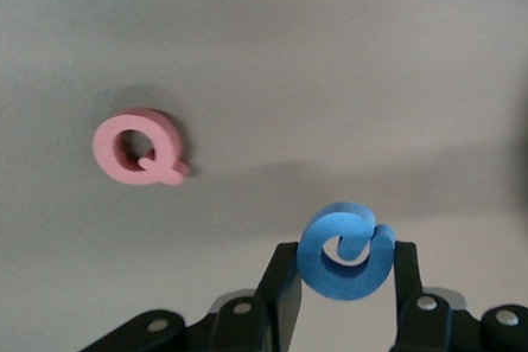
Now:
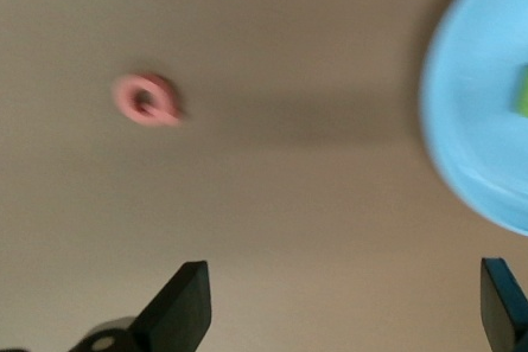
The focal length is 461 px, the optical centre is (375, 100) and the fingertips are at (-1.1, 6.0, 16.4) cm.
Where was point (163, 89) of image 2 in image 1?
[167, 132]
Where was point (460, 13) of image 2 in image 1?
out of view
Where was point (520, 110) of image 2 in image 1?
out of view
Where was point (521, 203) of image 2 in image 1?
out of view
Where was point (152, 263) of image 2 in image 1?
out of view
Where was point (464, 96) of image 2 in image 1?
out of view
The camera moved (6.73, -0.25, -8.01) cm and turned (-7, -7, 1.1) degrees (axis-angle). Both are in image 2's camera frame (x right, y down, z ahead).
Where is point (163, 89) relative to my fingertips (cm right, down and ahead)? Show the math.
Same point in image 1: (167, 132)
Lens distortion: small
Corrected for the turn = (167, 132) rotated by (7, 7, -1.1) degrees = (232, 79)
Parallax in x = 232 - 163 = 69 px
Pixels from centre = 232 - 375 = -143 px
Depth = (focal length × move right - pixels from centre × move ahead) / parallax = (461 × 6.73 - (-143) × (-8.01)) / 69 = (3102.53 - 1145.43) / 69 = 1957.1 / 69 = 28.4 cm
Right of the camera = (x - centre x) × depth / focal length = (163 - 375) × 28.4 / 461 = -13.1 cm
Down from the camera = (y - centre y) × depth / focal length = (89 - 100) × 28.4 / 461 = -0.7 cm
Offset = (right, down, depth) - fingertips = (-13.1, -0.7, 28.4) - (-1.1, 6.0, 16.4) = (-12.0, -6.7, 12.0) cm
Is that point where the fingertips would close? no
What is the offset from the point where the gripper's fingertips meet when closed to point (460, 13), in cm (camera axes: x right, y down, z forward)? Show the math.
Same point in image 1: out of view, so can't triangulate
Estimated depth ≈ 22.9 cm
Right of the camera = (x - centre x) × depth / focal length = (460 - 375) × 22.9 / 461 = 4.2 cm
Down from the camera = (y - centre y) × depth / focal length = (13 - 100) × 22.9 / 461 = -4.3 cm
Offset = (right, down, depth) - fingertips = (4.2, -4.3, 22.9) - (-1.1, 6.0, 16.4) = (5.3, -10.3, 6.5) cm
Is that point where the fingertips would close? no
